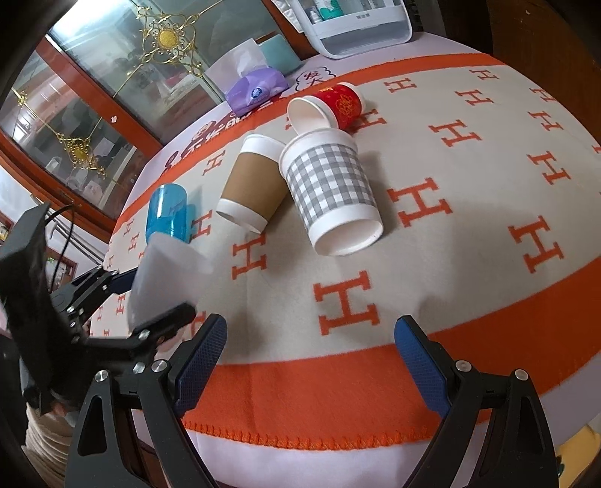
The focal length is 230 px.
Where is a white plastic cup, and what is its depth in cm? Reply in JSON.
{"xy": [320, 166], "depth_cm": 15.4}
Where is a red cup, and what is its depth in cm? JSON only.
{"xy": [337, 106], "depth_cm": 21.1}
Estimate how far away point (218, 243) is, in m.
0.265
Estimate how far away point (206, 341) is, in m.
0.090
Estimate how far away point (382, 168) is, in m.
0.210
